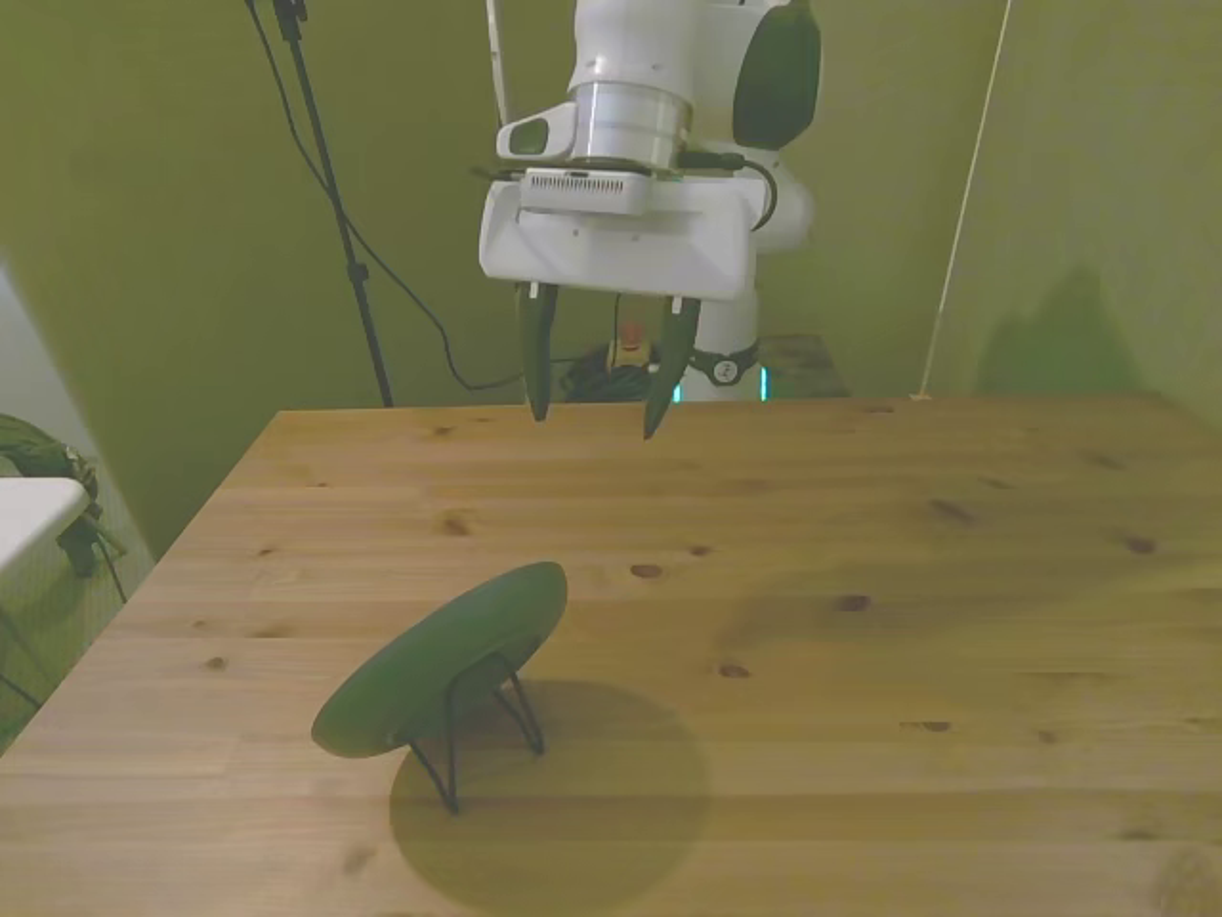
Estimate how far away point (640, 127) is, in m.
0.472
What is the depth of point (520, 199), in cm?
53.0
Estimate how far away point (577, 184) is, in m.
0.504
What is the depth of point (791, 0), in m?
0.578
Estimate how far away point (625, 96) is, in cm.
46.8
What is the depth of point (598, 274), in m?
0.511
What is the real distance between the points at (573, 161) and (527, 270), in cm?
8.0
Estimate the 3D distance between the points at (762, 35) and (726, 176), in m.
0.135
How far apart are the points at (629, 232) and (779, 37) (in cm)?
18.1
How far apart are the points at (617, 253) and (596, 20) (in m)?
0.143
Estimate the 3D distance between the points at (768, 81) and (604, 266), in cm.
18.1
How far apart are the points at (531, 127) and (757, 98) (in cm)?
16.7
